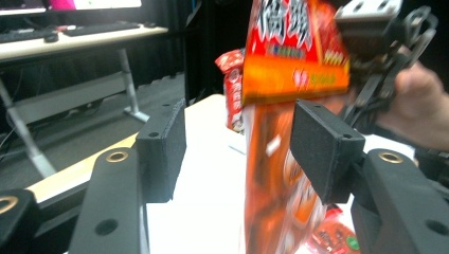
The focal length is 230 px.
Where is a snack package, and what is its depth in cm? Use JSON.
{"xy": [230, 60], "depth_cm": 42.8}
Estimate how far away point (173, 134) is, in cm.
8.9
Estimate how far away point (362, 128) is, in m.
0.224
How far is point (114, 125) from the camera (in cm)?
188.8
